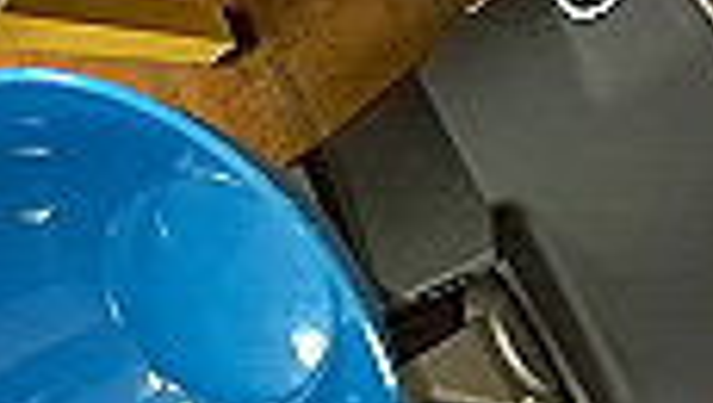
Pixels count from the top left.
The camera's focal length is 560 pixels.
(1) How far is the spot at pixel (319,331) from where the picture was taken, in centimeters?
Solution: about 18.2 cm
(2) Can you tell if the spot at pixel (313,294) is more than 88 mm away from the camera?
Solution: yes
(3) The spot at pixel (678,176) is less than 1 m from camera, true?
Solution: yes
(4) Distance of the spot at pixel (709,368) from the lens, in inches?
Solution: about 18.0 in
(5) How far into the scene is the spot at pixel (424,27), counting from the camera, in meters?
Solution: about 0.886 m
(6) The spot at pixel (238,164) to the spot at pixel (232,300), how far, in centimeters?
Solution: about 8.1 cm
